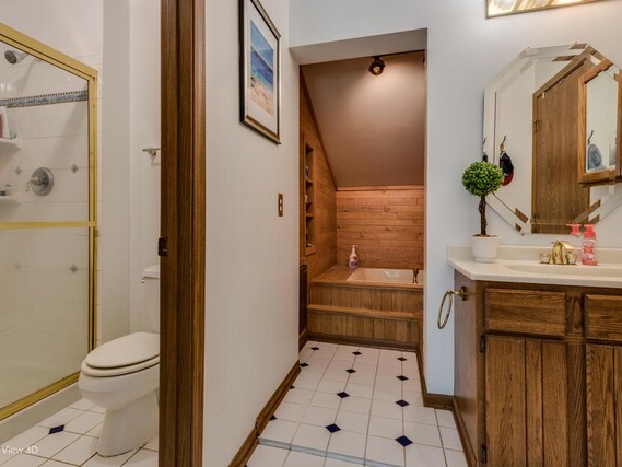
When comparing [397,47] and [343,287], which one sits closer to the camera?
[397,47]

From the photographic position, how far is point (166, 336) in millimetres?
1076

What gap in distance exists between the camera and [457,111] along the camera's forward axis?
184cm

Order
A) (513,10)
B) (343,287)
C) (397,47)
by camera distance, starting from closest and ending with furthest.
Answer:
(513,10), (397,47), (343,287)

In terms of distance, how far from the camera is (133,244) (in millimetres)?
2027

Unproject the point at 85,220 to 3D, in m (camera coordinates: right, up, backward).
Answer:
(-1.51, 0.09, -1.99)

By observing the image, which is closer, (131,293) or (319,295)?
(131,293)

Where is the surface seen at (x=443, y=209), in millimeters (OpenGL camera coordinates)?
(792, 144, -1868)

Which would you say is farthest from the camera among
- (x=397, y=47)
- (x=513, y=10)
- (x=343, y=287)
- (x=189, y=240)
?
(x=343, y=287)

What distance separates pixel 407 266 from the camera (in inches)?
154

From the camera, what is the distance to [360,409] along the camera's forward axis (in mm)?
1824

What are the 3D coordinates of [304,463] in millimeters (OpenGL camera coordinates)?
(-33, -1062, -1413)

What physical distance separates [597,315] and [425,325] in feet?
2.97

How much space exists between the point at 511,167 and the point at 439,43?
0.85 m

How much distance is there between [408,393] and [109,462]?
1689mm

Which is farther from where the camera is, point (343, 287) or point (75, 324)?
point (343, 287)

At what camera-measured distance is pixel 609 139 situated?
1.65 meters

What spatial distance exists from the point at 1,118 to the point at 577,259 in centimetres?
338

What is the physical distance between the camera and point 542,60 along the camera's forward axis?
68.4 inches

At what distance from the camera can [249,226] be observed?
1.52 metres

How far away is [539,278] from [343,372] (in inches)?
59.4

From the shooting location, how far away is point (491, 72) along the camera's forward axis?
5.91 ft

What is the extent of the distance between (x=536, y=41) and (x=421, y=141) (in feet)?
4.84
